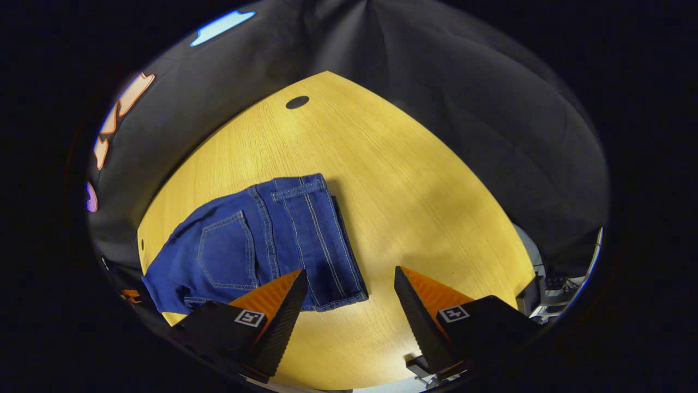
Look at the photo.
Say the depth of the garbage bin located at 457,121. can't see any garbage bin
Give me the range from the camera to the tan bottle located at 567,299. tan bottle not found
Find a grommet and give the pixel. 297,102
Can the camera see the jeans right now? Write 1 for yes and 0 for no. 1
